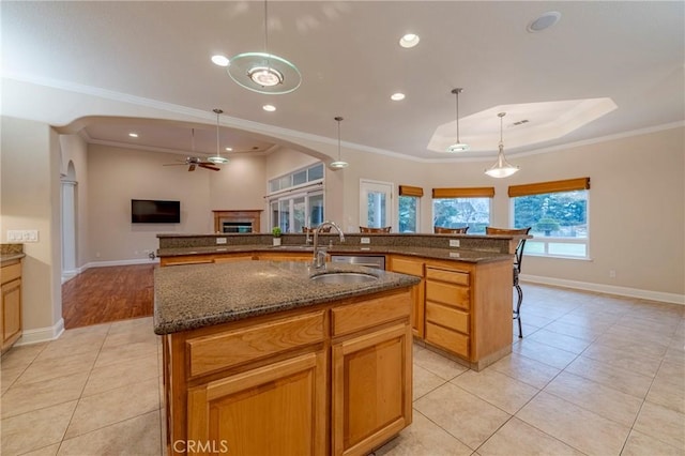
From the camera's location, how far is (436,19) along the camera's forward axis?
81.4 inches

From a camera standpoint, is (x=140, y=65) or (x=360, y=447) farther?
(x=140, y=65)

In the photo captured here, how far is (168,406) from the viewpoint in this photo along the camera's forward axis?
1.17 meters

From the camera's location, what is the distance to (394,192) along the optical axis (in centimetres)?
601

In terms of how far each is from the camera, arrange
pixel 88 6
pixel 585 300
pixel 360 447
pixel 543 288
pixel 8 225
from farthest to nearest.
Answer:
pixel 543 288 → pixel 585 300 → pixel 8 225 → pixel 88 6 → pixel 360 447

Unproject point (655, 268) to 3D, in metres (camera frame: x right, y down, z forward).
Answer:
(4.92, 0.63, 4.22)

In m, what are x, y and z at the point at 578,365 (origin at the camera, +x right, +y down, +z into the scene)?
(2.03, 1.18, 2.30)

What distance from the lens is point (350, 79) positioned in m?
2.96

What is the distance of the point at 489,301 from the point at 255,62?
2460mm

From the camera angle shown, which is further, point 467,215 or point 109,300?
point 467,215

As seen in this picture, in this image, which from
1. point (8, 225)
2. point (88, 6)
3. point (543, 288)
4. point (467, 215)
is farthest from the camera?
point (467, 215)

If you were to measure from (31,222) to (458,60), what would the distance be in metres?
4.54

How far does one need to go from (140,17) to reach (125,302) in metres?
3.93

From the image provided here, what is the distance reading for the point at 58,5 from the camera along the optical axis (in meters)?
1.95

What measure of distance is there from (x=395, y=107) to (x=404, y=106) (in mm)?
115

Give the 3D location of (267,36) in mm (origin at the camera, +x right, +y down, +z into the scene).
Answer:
(-638, -1615, 2268)

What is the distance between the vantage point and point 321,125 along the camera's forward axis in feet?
14.3

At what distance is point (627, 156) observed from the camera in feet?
14.7

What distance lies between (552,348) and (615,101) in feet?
10.9

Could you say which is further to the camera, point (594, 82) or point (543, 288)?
point (543, 288)

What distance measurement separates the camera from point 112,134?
21.3ft

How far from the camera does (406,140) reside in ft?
16.9

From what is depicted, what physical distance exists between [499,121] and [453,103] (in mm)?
1872
